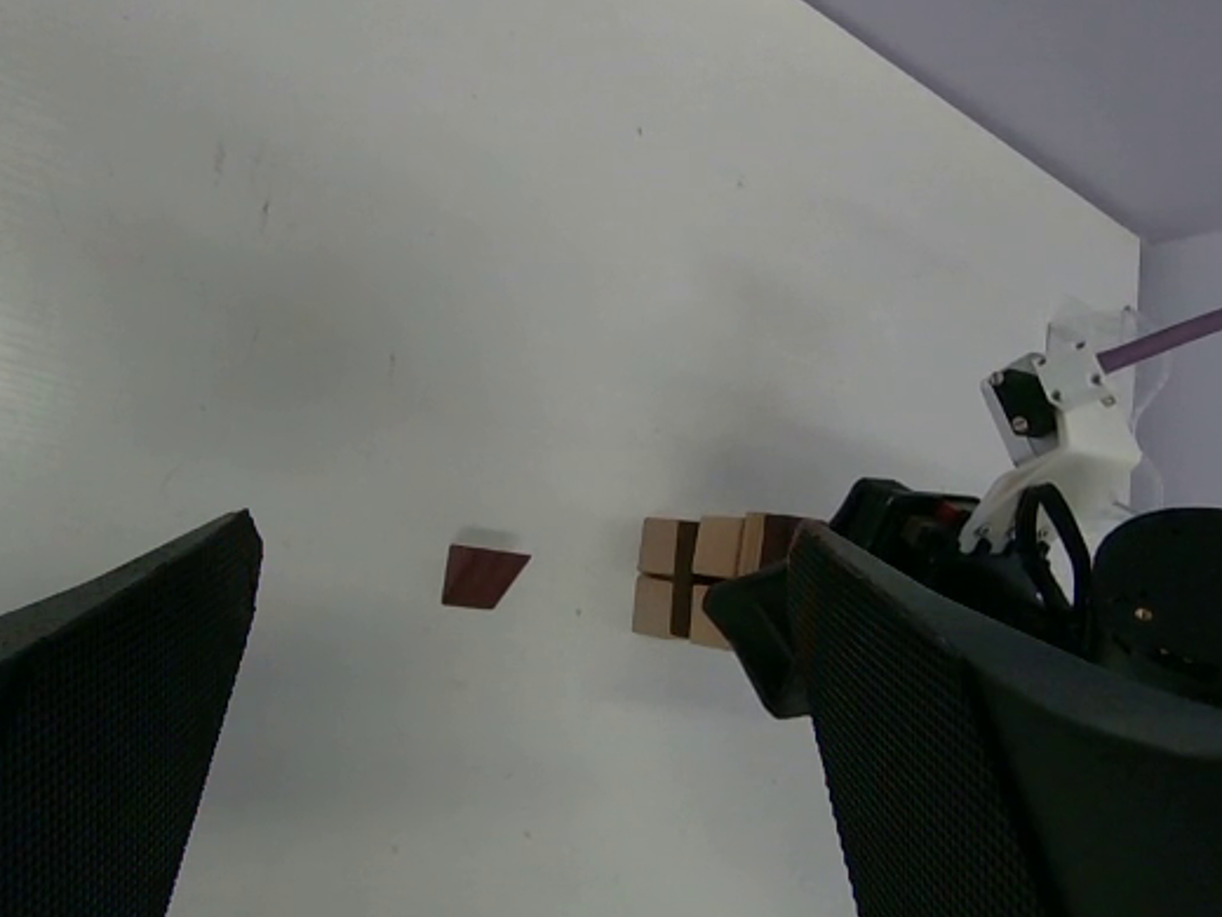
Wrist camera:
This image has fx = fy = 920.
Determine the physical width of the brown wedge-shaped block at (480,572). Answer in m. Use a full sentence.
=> The real width of the brown wedge-shaped block at (480,572) is roughly 0.032 m.
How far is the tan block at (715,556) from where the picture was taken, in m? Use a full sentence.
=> Looking through the camera, the tan block at (715,556) is about 0.457 m away.
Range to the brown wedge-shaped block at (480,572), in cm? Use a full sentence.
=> The range from the camera to the brown wedge-shaped block at (480,572) is 43.8 cm.
